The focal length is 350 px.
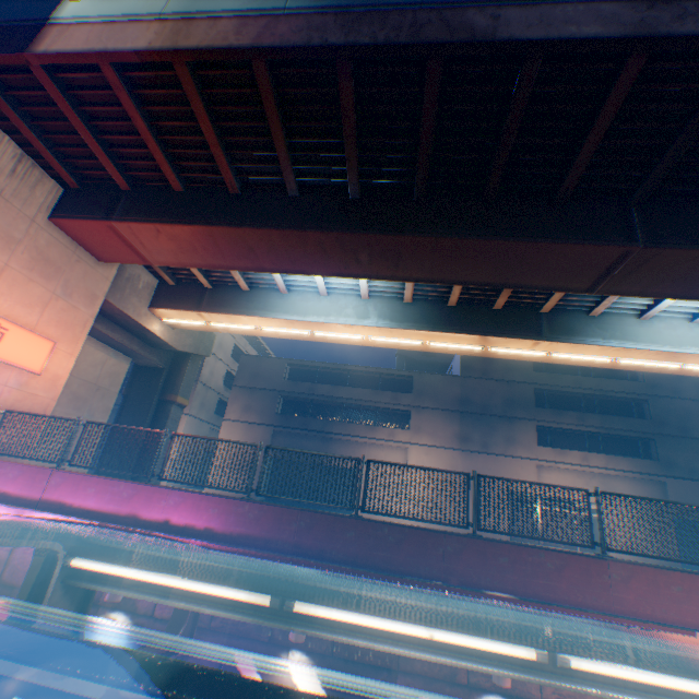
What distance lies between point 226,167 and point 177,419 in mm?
14711

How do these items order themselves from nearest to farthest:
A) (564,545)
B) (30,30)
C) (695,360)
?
(30,30), (695,360), (564,545)

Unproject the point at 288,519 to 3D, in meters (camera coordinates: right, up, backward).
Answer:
(-1.28, -3.60, -7.40)

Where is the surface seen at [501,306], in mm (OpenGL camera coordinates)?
(6086, 1723, -13961)

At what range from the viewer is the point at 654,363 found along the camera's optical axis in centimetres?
1353

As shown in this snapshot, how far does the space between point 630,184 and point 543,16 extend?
444 cm

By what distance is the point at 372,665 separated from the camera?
249 inches

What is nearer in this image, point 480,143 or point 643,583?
point 643,583

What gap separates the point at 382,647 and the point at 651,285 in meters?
11.0

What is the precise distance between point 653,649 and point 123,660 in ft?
13.4

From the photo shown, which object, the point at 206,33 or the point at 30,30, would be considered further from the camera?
the point at 30,30

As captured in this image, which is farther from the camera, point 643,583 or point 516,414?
point 516,414

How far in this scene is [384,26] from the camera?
22.1ft

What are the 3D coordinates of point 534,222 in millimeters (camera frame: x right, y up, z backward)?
(4672, 3211, -8820)

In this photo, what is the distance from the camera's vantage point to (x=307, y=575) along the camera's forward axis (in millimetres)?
3531

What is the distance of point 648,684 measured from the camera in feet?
9.73

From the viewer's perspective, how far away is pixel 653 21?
6.04 m

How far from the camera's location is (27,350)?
10.2 metres

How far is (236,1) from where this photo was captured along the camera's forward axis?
7.55 metres

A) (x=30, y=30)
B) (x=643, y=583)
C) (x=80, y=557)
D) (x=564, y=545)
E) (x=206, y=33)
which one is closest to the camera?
(x=80, y=557)

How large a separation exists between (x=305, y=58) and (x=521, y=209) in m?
6.10

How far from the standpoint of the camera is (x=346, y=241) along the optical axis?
376 inches

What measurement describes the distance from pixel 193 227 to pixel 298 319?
5665mm
